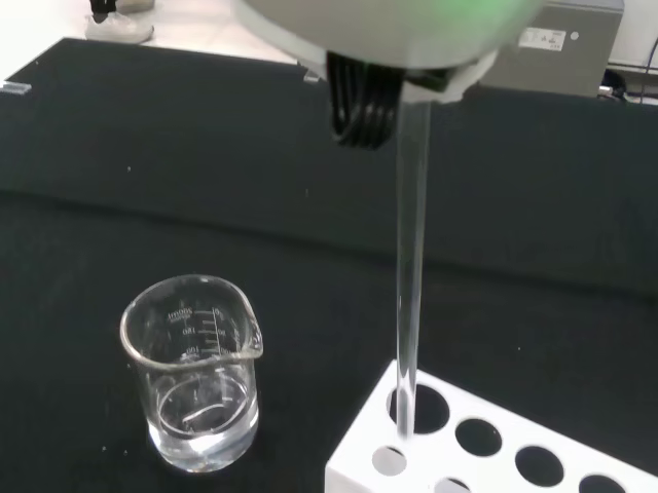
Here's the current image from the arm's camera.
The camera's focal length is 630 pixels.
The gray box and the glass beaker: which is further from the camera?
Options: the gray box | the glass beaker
the gray box

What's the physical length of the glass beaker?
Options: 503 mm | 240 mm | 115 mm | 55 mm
115 mm

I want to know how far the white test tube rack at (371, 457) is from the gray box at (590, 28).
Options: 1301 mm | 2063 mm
2063 mm

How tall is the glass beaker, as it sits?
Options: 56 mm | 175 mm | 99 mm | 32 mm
99 mm

